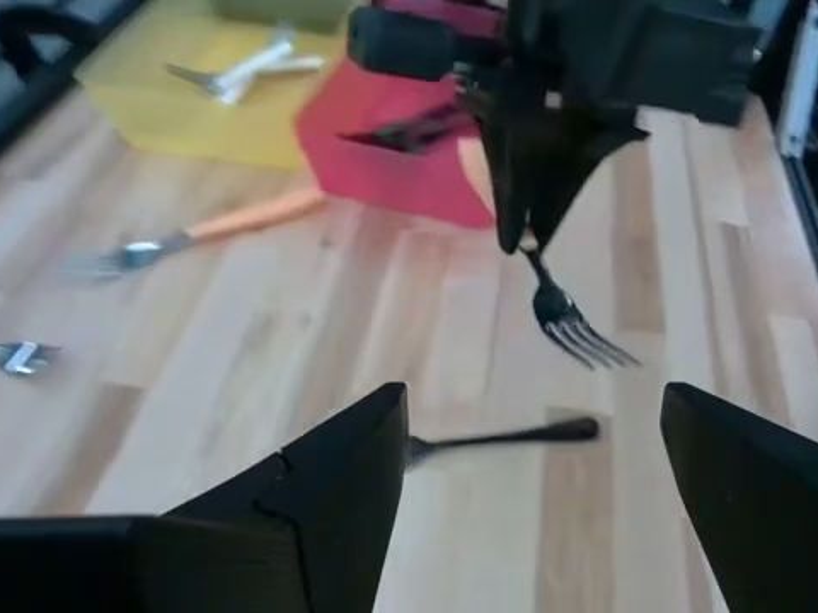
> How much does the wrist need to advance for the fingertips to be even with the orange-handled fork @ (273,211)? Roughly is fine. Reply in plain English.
Moving straight along its axis, the tool tip reaches the level of the orange-handled fork @ (273,211) after 36 centimeters.
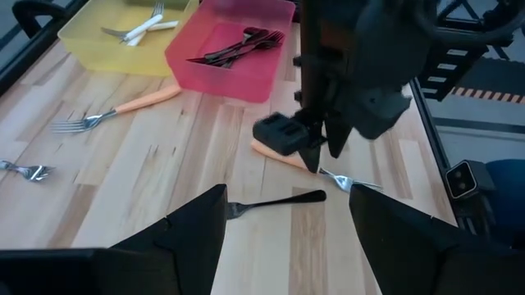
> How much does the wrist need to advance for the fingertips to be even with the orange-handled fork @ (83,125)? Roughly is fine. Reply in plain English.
Moving straight along its axis, the tool tip reaches the level of the orange-handled fork @ (83,125) after 31 centimeters.
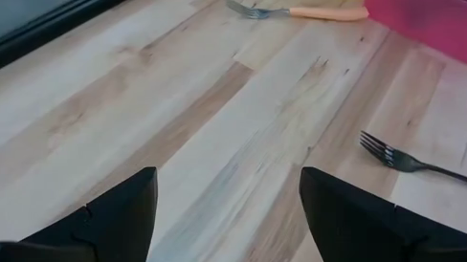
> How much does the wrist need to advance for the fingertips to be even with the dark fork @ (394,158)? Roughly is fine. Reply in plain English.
Moving straight along its axis, the tool tip reaches the level of the dark fork @ (394,158) after 17 centimeters.
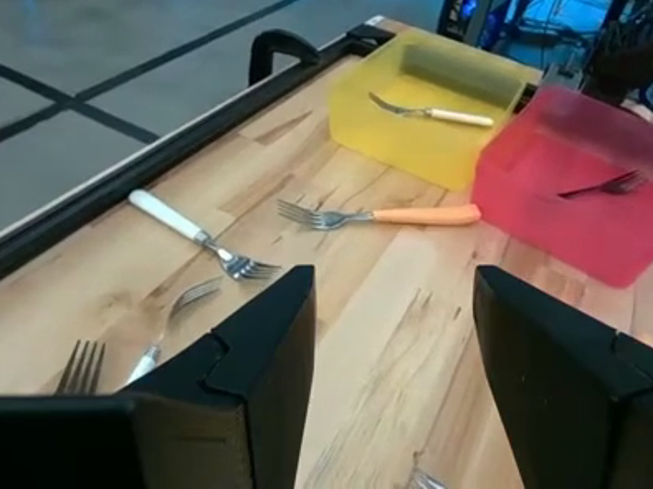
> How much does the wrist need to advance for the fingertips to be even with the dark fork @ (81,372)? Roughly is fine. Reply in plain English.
Moving straight along its axis, the tool tip reaches the level of the dark fork @ (81,372) after 19 centimeters.
